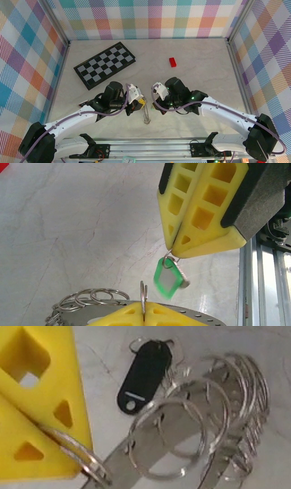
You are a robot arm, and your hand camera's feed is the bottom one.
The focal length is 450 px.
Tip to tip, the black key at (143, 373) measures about 48 mm.
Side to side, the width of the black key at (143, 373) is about 21 mm.
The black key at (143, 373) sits 268 mm from the camera.
